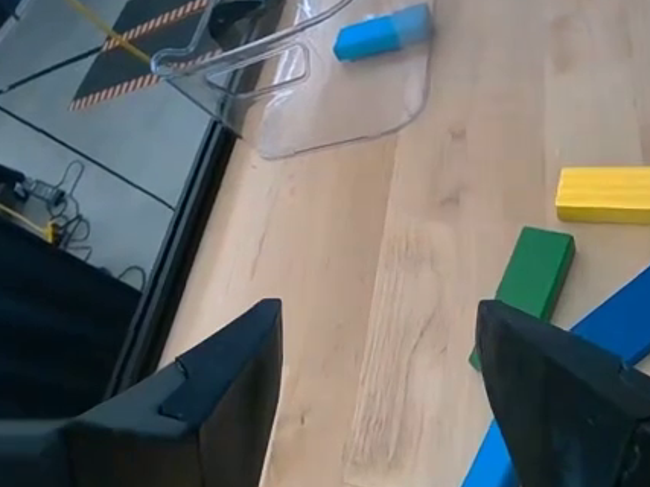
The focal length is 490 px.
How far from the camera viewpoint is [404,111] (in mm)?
345

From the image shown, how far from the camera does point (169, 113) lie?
2.33 metres

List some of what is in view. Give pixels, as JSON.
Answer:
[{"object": "clear bin", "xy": [347, 105]}]

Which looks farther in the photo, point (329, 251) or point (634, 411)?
point (329, 251)

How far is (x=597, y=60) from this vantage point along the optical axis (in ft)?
0.93

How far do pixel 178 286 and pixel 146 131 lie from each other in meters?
2.21

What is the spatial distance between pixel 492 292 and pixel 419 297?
0.129ft

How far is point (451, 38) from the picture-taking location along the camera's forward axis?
1.172 ft

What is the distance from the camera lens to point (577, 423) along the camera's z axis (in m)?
0.07

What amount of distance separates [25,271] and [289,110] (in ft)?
3.96

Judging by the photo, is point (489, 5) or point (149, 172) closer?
point (489, 5)

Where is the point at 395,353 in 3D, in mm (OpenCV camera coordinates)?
(37, 58, 260)

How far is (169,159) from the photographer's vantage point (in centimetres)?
212.9

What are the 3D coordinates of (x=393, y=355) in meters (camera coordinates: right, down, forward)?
(0.036, 0.059, 0.261)

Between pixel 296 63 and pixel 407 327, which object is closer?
pixel 407 327

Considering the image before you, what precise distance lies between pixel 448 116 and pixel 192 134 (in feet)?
6.41

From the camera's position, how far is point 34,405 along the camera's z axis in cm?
122.2

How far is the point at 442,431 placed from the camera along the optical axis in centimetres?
22.9
